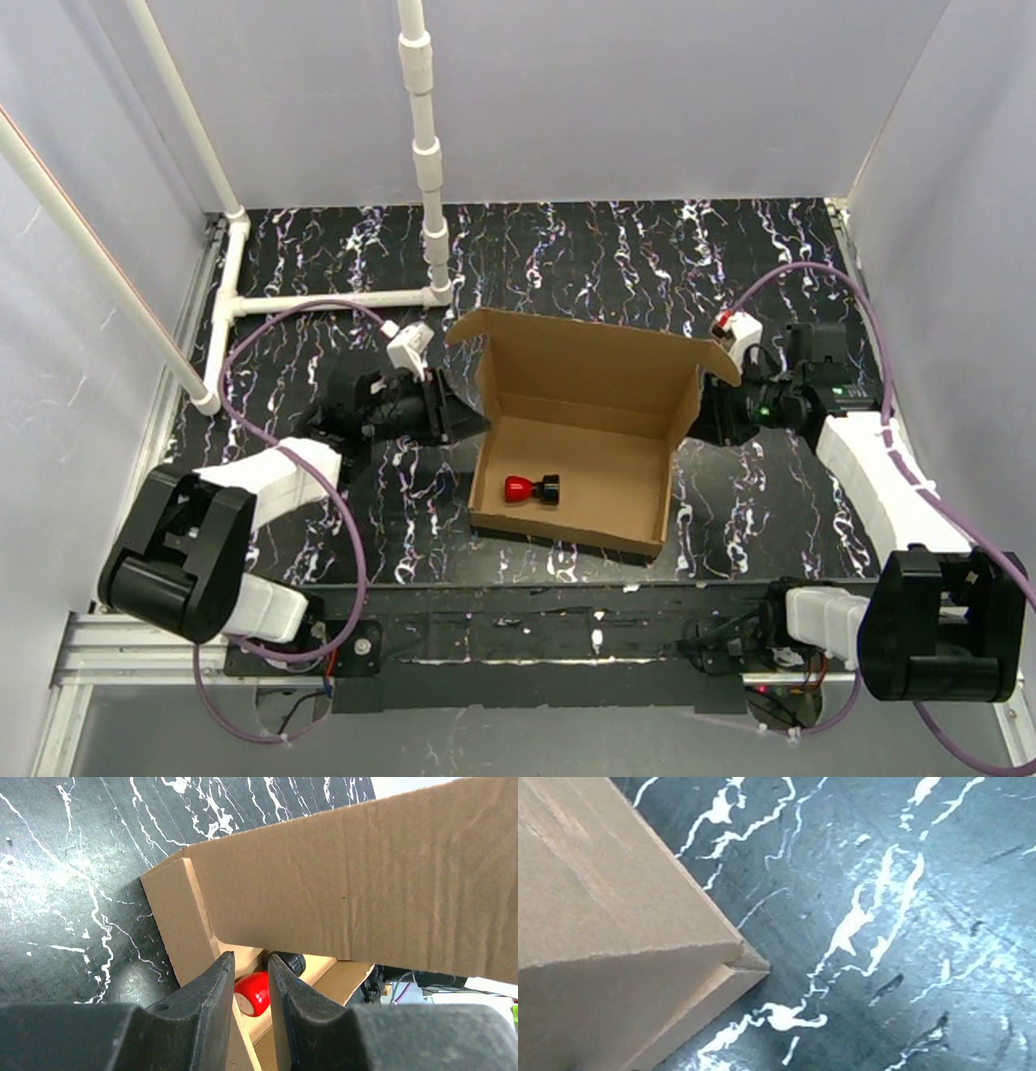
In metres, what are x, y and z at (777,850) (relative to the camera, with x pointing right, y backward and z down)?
(-0.001, -0.245, -0.027)

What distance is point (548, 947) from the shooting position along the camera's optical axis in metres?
0.10

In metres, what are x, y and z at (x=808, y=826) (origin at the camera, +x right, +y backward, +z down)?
(0.010, -0.244, -0.034)

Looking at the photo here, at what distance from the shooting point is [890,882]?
238mm

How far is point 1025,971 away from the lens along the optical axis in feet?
0.75

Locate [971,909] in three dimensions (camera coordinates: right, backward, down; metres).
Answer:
(0.063, -0.234, -0.004)

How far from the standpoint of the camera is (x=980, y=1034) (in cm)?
23.0

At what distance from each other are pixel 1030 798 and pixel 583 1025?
171 millimetres

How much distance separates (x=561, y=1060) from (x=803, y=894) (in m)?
0.13

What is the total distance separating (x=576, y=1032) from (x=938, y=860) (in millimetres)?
151

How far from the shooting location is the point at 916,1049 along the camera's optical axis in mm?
232

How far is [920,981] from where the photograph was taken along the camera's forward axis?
0.768ft

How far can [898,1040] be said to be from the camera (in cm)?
23.3

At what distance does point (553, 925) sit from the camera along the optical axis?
4.09 inches

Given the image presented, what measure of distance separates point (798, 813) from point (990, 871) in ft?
0.22

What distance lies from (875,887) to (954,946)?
0.107ft

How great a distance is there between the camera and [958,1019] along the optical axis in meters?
0.23
